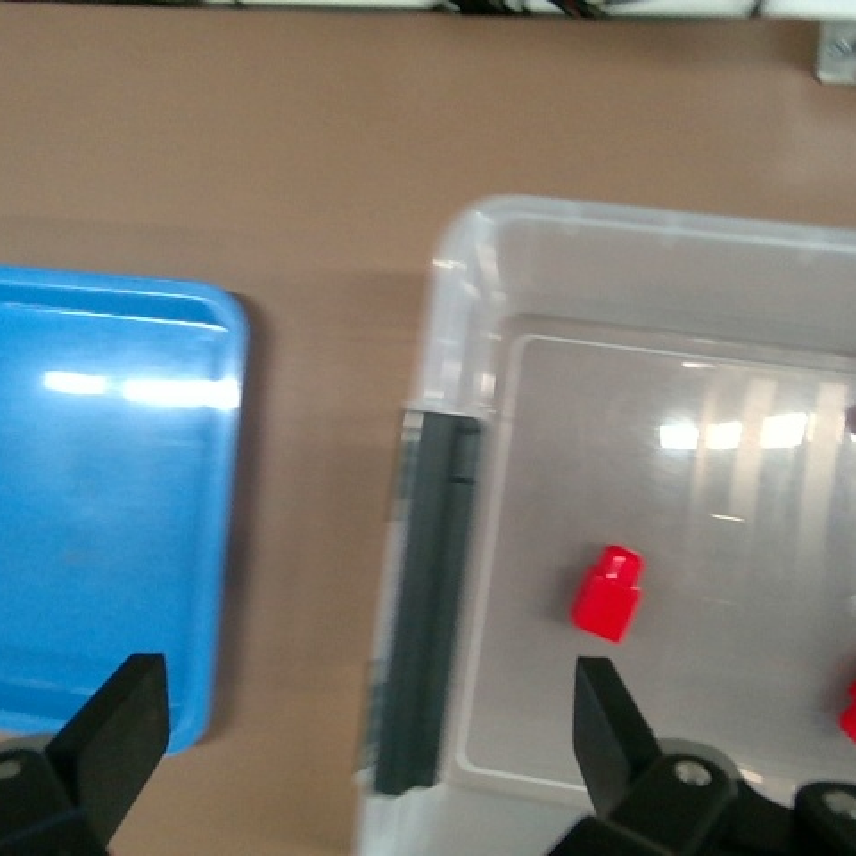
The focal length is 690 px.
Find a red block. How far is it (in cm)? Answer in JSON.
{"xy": [610, 592], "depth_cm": 43.9}
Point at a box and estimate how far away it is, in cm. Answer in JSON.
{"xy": [462, 284], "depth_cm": 31.9}
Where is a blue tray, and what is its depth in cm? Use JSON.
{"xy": [52, 482], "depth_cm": 51.6}
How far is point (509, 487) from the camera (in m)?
0.482
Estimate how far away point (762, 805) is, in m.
0.105
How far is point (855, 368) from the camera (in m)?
0.456
